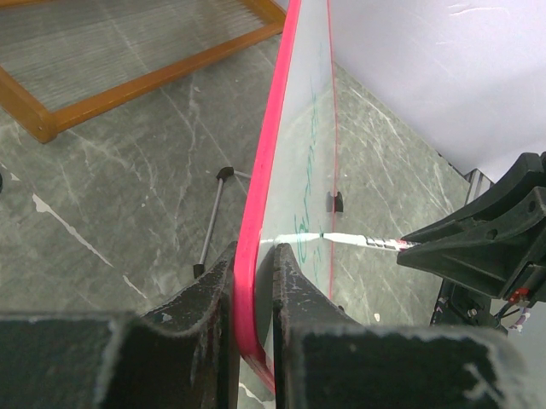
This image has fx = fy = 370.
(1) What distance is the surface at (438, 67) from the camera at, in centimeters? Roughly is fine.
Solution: 71
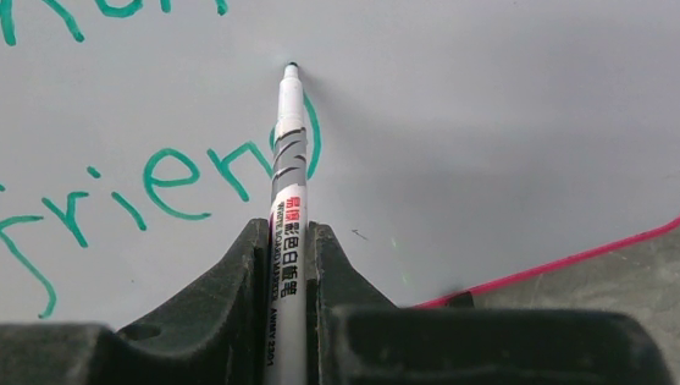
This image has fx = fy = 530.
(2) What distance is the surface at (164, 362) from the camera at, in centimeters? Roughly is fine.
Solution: 5
